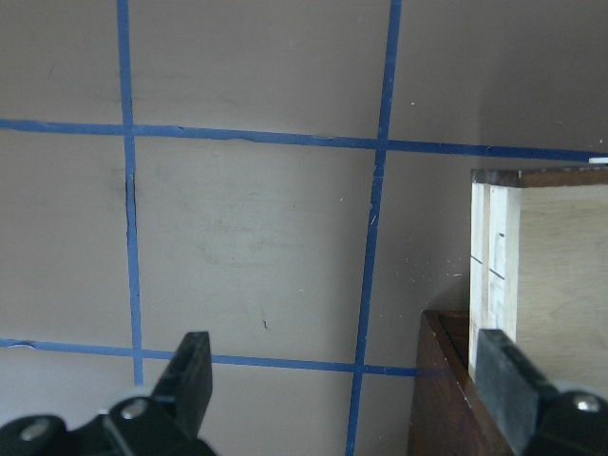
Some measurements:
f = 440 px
What is the distance between the camera and pixel column 28, row 120? Round it. 42 cm
What is the distance between the camera and pixel column 325, row 21? Round it. 39 cm
What is the distance between the camera and pixel column 164, row 50? Round it. 40 cm
What is the distance between the camera and pixel column 308, row 47? Round it. 40 cm
What is the distance between the camera and pixel column 467, row 91? Round it. 40 cm
What is the distance between the camera and pixel column 76, row 217? Round it. 44 cm
Between pixel column 76, row 217 and pixel column 164, row 50, what's the distance? Round it. 19 cm
